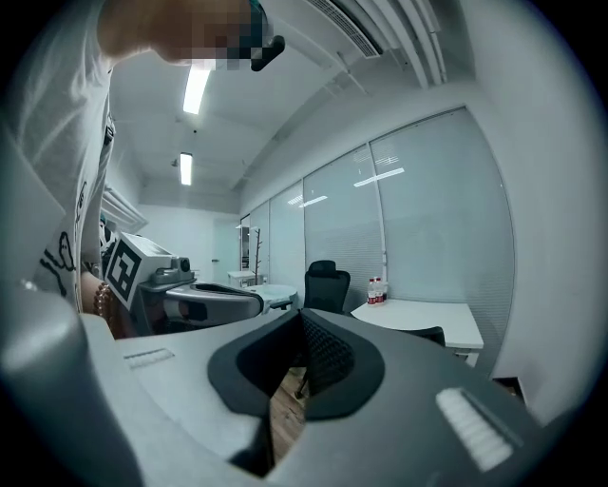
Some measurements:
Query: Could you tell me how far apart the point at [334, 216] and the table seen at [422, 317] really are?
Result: Around 1.25 m.
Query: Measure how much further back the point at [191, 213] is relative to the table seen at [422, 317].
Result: Around 2.57 m deeper.
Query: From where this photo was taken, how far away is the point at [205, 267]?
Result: The depth is 3.45 m.
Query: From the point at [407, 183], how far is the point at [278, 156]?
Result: Close to 2.32 m.
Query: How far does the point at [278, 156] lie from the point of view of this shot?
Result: 2.50 m or so.
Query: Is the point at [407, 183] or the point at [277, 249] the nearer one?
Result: Should be the point at [407, 183].
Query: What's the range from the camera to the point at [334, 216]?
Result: Approximately 1.60 m.
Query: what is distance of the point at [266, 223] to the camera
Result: Depth: 2.80 m.
